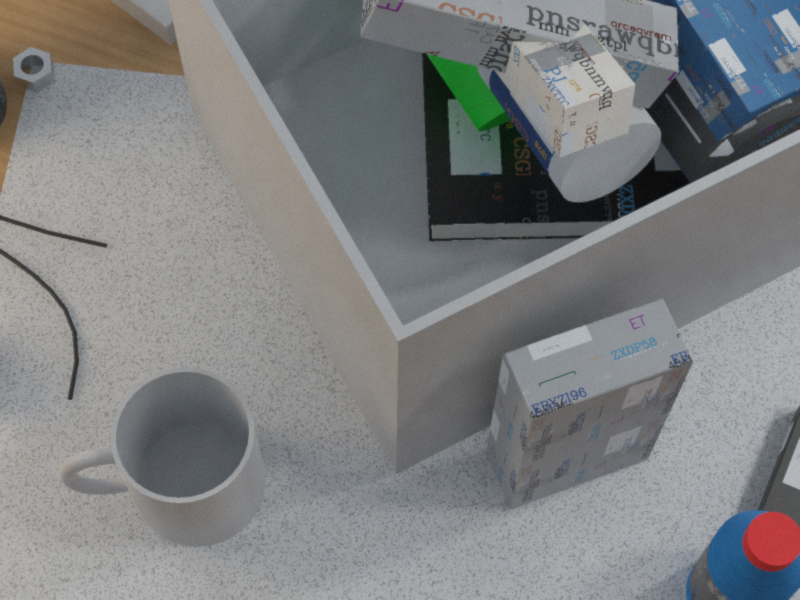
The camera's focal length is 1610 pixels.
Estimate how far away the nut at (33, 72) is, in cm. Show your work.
Physical span: about 3.1 cm
Opposite edges: (32, 48), (35, 91)
Span in the image = sqrt((35 - 32)^2 + (91 - 48)^2) = 43 px
Depth = focal length * physical span / span in the image = 1610 * 3.1 / 43 = 116.1 cm
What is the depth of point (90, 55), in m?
1.144
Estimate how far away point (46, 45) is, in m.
1.147
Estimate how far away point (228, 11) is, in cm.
103.2
